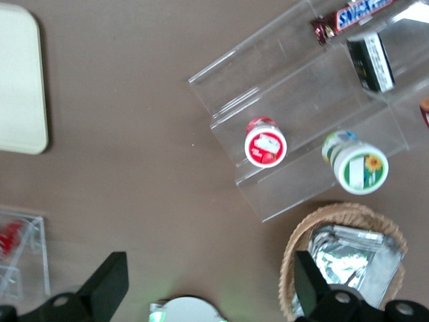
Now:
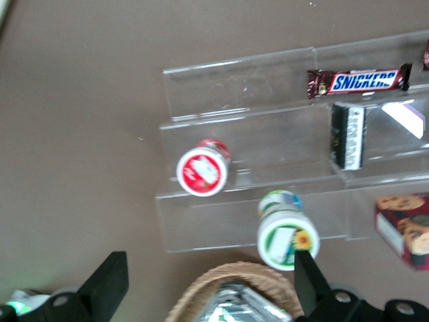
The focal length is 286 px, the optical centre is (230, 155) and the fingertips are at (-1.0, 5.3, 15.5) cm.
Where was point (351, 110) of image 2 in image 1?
[366, 40]
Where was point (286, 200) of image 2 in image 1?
[342, 139]
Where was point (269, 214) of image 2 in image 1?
[336, 155]
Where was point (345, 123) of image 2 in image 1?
[366, 53]
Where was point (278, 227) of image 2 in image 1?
[349, 161]
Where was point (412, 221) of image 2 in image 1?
out of view
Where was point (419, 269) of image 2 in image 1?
out of view
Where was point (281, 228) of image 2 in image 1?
[352, 161]
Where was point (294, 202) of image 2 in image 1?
[350, 137]
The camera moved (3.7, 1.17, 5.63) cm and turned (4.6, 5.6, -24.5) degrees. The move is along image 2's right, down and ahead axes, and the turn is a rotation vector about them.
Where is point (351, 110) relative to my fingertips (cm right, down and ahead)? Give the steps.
Match in image 1: (366, 40)
Lens distortion: small
With the camera's turn undone = (366, 40) rotated by (-4.6, -5.6, 24.5) degrees = (360, 126)
Parallax in y = 126 - 110 = 16 px
Pixels from centre = 126 - 155 = -29 px
Depth = (focal length × move down - pixels from centre × move ahead) / parallax = (286 × 1.17 - (-29) × 5.63) / 16 = (334.62 - (-163.27)) / 16 = 497.89 / 16 = 31.1 cm
Right of the camera ≈ 13.4 cm
Down from the camera ≈ -5.0 cm
From the fingertips = (right, down, depth) - fingertips = (13.4, -5.0, 31.1) - (-1.0, 5.3, 15.5) = (14.4, -10.3, 15.6) cm
Between the fingers? no
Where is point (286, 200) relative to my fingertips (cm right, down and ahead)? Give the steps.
Match in image 1: (342, 139)
Lens distortion: small, but the parallax is too slight for a reliable depth
Estimated depth ≈ 31.0 cm
Right of the camera = (x - centre x) × depth / focal length = (286 - 230) × 31.0 / 286 = 6.1 cm
Down from the camera = (y - centre y) × depth / focal length = (200 - 155) × 31.0 / 286 = 4.9 cm
From the fingertips = (right, down, depth) - fingertips = (6.1, 4.9, 31.0) - (-1.0, 5.3, 15.5) = (7.1, -0.4, 15.5) cm
Between the fingers? no
